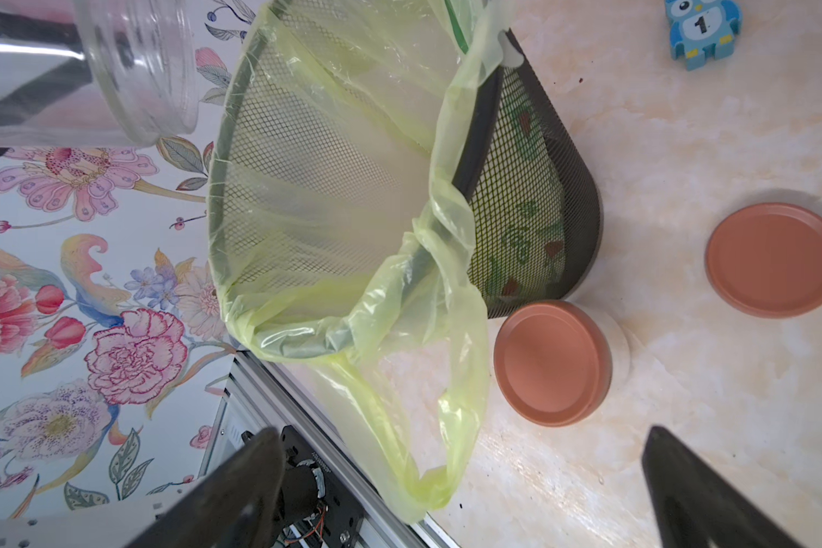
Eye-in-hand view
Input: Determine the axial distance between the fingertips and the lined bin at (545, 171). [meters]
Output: 0.164 meters
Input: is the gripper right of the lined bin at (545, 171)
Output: Nope
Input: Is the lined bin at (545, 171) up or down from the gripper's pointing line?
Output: Up
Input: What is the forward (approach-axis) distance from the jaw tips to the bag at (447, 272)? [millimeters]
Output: 47 millimeters
